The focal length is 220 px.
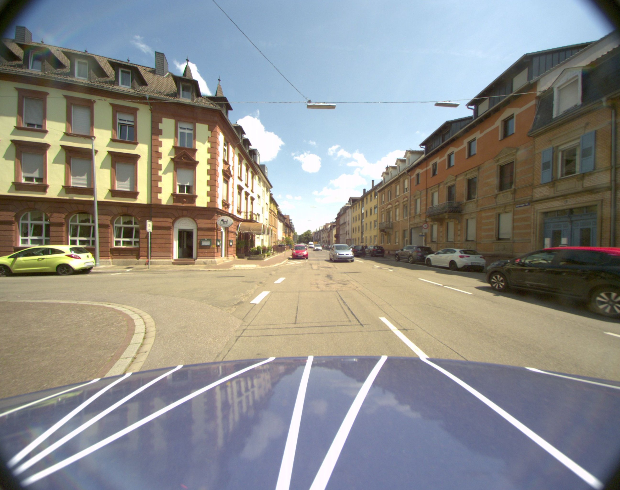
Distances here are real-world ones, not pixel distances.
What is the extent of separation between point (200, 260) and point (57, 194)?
29.9 ft

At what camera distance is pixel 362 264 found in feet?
56.7

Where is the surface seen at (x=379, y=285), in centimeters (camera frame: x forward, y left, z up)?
(863, -271, -149)

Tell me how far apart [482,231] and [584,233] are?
5.82 m

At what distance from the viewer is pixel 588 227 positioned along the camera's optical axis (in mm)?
10242

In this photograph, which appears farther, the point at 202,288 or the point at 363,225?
the point at 363,225

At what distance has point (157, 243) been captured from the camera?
49.3ft

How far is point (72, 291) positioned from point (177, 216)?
27.5ft

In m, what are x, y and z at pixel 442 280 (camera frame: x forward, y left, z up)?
(9.86, -5.97, -1.49)

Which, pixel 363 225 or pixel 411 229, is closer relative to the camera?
pixel 411 229

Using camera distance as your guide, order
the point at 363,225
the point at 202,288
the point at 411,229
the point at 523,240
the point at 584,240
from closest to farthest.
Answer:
the point at 202,288, the point at 584,240, the point at 523,240, the point at 411,229, the point at 363,225

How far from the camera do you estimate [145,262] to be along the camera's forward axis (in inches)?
588

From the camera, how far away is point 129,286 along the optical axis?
8.74 m

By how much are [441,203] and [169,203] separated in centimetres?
2165

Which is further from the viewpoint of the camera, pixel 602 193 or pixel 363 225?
pixel 363 225

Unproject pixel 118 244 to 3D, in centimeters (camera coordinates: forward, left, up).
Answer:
(1492, 1320, 20)

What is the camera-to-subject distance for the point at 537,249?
12224 millimetres

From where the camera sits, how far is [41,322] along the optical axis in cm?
488

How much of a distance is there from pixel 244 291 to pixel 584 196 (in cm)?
1588

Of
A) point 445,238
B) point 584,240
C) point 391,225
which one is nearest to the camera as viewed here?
point 584,240

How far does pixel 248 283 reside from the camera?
938 centimetres

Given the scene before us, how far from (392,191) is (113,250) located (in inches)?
1269

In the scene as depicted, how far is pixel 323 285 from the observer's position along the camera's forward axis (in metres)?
8.74
